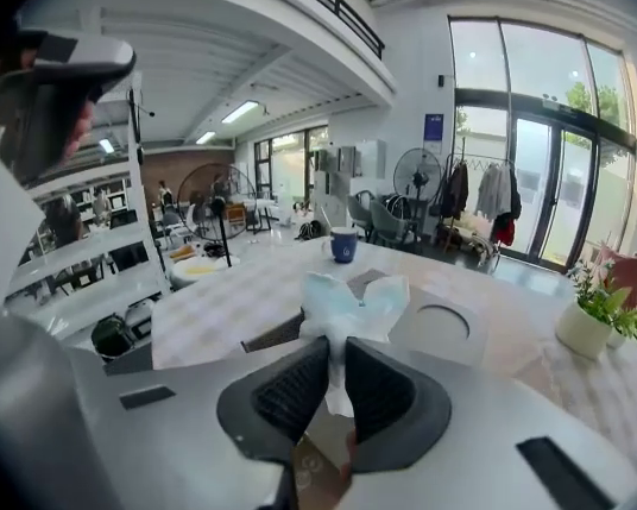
What is the depth value of pixel (x=426, y=233) (feet)? Just the number. 9.2
Which has the larger depth value, pixel (x=479, y=174) or pixel (x=448, y=272)? pixel (x=479, y=174)
Determine the distance from pixel (x=448, y=272) to pixel (x=479, y=174). [feet] Just the number. 10.2
Estimate how far from the lens pixel (x=377, y=92) is. [feet] Just the number. 6.8
the depth at pixel (x=436, y=145) (feet)? Just the number. 7.4
